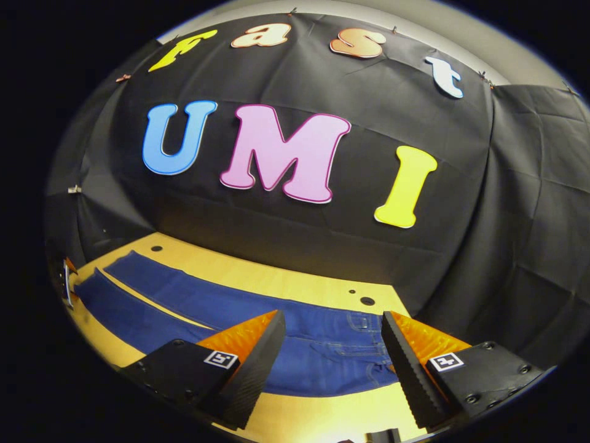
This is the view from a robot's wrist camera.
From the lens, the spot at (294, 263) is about 28.2 inches away.
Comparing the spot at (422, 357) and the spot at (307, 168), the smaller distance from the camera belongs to the spot at (422, 357).
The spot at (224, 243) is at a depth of 27.5 inches.
